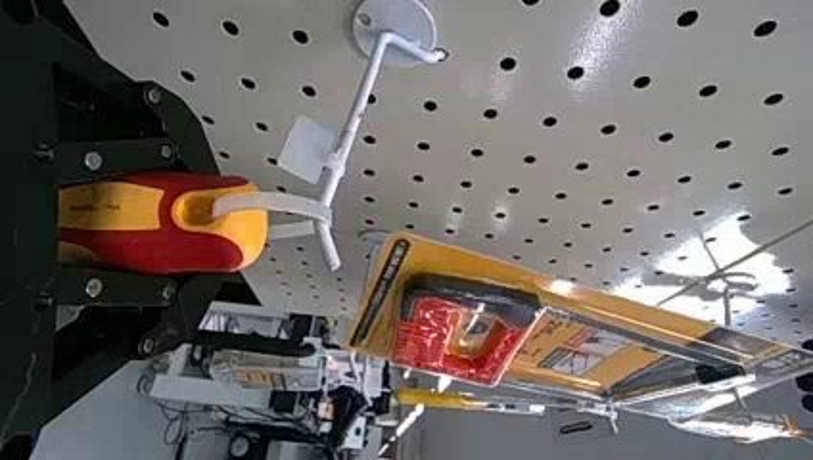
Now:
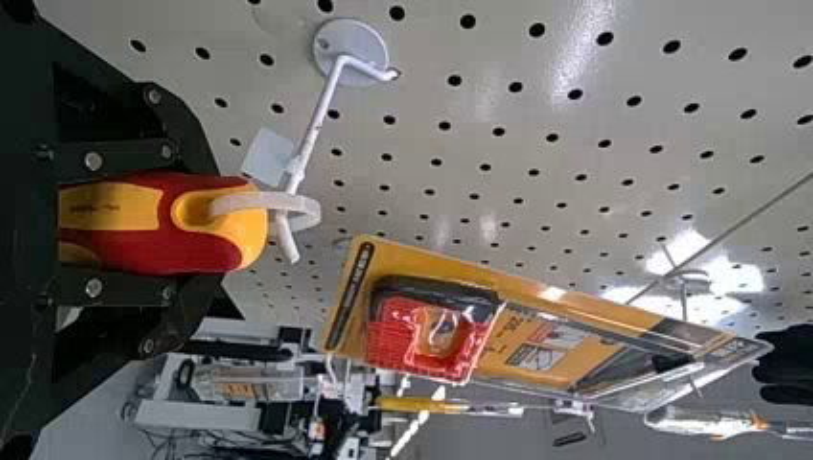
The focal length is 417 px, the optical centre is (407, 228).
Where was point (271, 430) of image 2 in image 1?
[281, 408]
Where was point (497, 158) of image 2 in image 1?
[544, 150]
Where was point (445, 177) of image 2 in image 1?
[485, 169]
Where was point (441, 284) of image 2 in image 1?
[479, 286]
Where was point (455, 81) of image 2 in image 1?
[508, 65]
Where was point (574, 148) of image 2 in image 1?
[629, 141]
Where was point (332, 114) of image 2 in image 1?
[370, 99]
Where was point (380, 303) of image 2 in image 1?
[413, 303]
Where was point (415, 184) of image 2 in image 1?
[451, 176]
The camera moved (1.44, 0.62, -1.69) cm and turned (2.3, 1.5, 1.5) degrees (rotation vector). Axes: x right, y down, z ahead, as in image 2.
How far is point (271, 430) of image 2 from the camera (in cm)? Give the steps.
In image 1: (281, 408)
Lens distortion: small
Corrected for the turn = (281, 408) rotated by (-2.3, -1.5, -1.5) degrees = (272, 433)
Parallax in y = 433 − 430 = 3 px, too small to triangulate
Depth by eye ≈ 211.2 cm
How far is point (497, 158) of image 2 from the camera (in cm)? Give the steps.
In image 1: (544, 150)
Lens distortion: small
Corrected for the turn = (544, 150) rotated by (-2.3, -1.5, -1.5) degrees = (529, 164)
Parallax in x = 529 − 497 = 32 px
Pixels from centre = 529 − 407 = 122 px
Depth = (focal length × move right − pixels from centre × move ahead) ÷ parallax = (417 × 1.44 − 122 × (-1.69)) ÷ 32 = (600.48 − (-206.18)) ÷ 32 = 806.66 ÷ 32 = 25.2 cm
